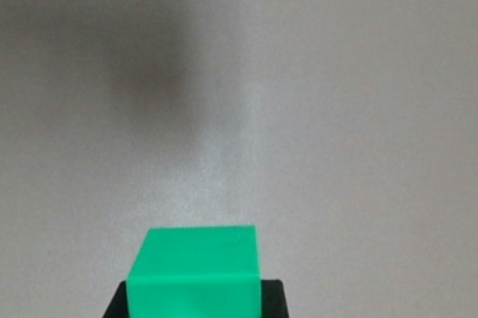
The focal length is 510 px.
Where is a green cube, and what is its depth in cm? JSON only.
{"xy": [195, 277], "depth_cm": 13.1}
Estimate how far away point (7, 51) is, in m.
0.277
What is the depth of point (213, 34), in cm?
29.2
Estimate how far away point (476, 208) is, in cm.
32.6
